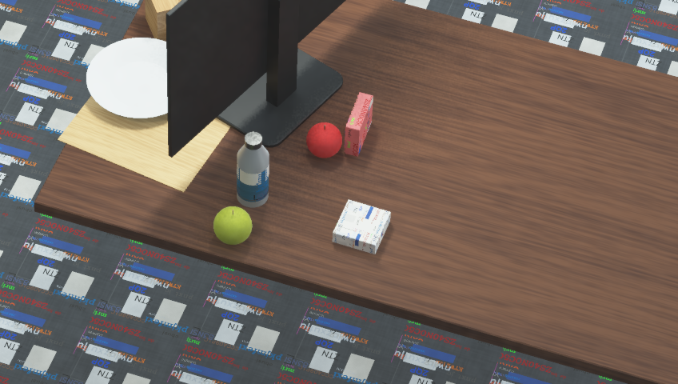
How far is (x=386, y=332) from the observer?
5.935m

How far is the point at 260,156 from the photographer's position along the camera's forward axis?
16.389 ft

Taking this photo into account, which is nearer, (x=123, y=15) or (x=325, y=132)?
(x=325, y=132)

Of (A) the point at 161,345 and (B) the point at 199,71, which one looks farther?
(A) the point at 161,345

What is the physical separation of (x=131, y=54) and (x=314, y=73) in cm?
33.1

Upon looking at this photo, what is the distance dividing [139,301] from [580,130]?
1164mm

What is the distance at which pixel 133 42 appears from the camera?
17.361 ft

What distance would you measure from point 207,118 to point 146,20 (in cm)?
36.2

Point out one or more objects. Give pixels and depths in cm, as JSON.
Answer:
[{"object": "bottle", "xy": [253, 172], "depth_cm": 500.8}]

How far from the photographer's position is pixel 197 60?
493.1cm

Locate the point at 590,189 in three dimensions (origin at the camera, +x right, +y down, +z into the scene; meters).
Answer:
(0.438, -0.005, 5.132)

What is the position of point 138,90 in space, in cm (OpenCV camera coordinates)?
(-35.6, -18.1, 523.9)

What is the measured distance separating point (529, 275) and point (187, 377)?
1.074 meters

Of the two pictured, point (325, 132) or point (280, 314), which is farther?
point (280, 314)

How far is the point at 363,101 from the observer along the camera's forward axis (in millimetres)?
5152

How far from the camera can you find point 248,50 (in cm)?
506.7

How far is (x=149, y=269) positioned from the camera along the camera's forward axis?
19.751 feet

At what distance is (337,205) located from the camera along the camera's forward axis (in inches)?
200.36
